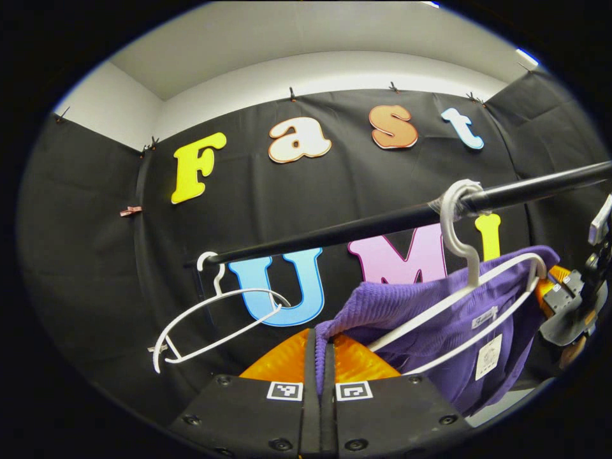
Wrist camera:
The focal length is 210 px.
Query: what's the real distance the point at (450,218) to the point at (294,94)
Result: 959 mm
Query: Checking: how far is the point at (450,218) from my camera right now?
Result: 117 mm
Query: What's the camera depth reading for the point at (387,329)?
Result: 132 mm
